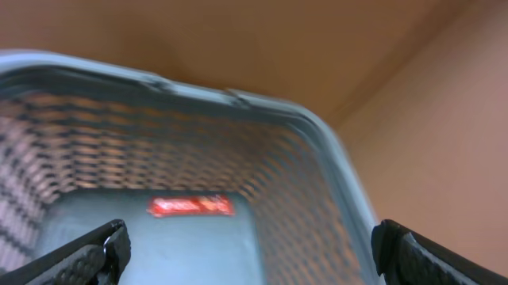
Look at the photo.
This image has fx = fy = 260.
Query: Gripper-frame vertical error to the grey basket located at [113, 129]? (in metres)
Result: down by 0.058 metres
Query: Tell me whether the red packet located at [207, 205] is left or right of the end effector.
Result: left
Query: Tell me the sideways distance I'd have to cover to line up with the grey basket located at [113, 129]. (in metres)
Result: left by 0.181 metres
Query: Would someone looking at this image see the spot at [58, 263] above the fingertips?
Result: no
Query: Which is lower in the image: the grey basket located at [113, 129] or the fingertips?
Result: the fingertips
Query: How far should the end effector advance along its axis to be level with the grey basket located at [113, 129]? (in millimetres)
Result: about 233 millimetres
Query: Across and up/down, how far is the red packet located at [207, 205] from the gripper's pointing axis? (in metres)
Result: left by 0.092 metres, then down by 0.260 metres
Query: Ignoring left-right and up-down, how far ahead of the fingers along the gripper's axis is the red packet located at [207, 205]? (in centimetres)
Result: about 32.8 centimetres
